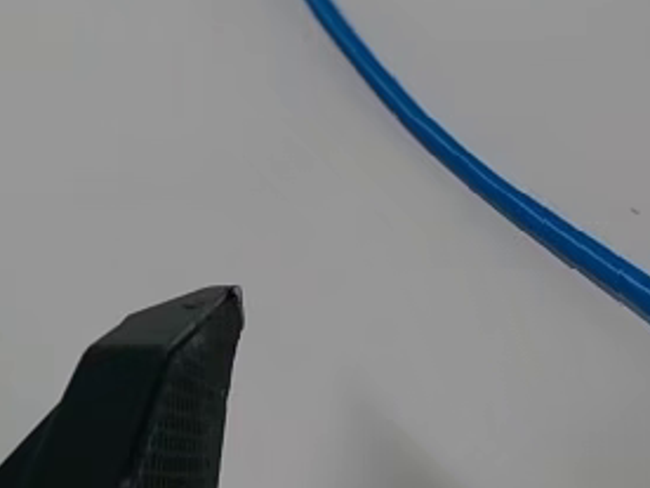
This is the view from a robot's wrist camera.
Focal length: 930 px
the surface at x=147, y=319 distance from viewpoint: 3.5 inches
the surface at x=246, y=5 distance from viewpoint: 8.6 inches
farther from viewpoint the surface at x=116, y=338 vs the surface at x=373, y=8: the surface at x=373, y=8
lens-to-surface at x=48, y=434 distance: 2.8 inches
Euclidean distance the surface at x=116, y=338 to the surface at x=253, y=3: 5.9 inches
extra camera distance the surface at x=253, y=3 compared to the surface at x=552, y=208: 1.8 inches
the surface at x=48, y=434 to the surface at x=373, y=8 straight line: 6.2 inches
